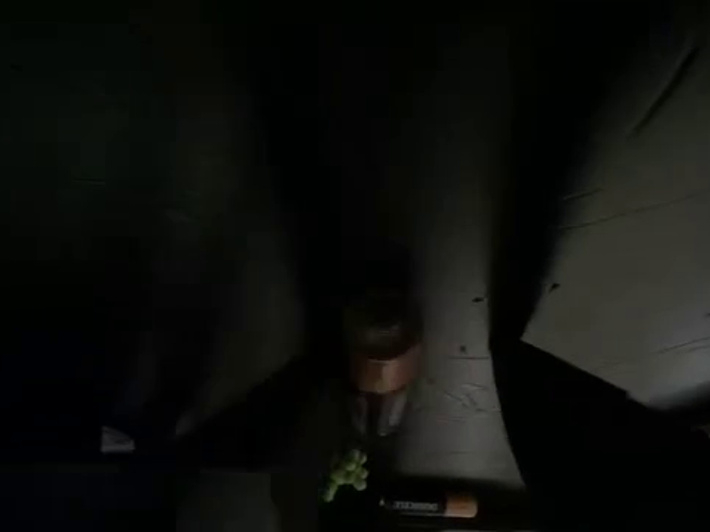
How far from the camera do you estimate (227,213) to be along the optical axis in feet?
0.210

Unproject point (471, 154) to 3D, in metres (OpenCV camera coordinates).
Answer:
(0.013, -0.012, 0.053)

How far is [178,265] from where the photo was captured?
0.072 m

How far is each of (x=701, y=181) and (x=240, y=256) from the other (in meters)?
0.061

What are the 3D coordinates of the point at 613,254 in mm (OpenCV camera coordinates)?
(36, -2, 66)

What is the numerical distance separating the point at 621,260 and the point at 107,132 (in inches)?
2.64

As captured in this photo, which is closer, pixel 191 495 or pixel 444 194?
pixel 191 495

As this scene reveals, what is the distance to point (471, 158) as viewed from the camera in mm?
54

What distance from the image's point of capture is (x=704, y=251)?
0.067m

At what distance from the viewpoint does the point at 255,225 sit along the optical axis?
0.216ft

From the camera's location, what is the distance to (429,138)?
2.04 inches

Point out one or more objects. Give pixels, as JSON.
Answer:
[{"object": "copper-ended battery", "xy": [380, 359]}]

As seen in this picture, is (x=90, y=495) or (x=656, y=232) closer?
(x=90, y=495)

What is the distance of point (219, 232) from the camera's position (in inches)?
2.65

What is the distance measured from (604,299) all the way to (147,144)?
6.9 cm

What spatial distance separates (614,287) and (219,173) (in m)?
0.059

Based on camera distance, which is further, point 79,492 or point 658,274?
point 658,274

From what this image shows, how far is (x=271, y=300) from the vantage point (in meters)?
0.082
